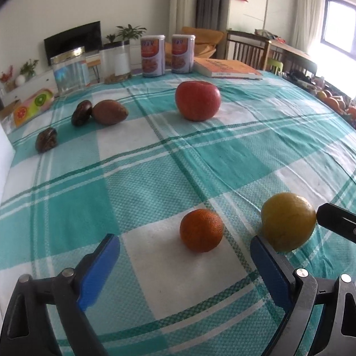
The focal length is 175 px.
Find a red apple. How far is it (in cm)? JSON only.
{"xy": [198, 100], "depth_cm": 21.8}
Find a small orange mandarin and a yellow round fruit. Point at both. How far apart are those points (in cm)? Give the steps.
Small orange mandarin: pixel (202, 231), depth ≈ 11.8 cm
Yellow round fruit: pixel (288, 221), depth ≈ 11.1 cm
Offset in the image plane ≈ 6.4 cm
Depth offset = 11.8 - 11.1 = 0.7 cm
Distance = sqrt(offset in the image plane^2 + depth offset^2) = sqrt(6.4^2 + 0.7^2) = 6.4 cm
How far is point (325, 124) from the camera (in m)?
0.314
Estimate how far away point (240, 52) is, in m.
1.648
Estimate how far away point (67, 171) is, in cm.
17.9
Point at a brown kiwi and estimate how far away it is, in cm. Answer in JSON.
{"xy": [110, 111], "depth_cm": 22.0}
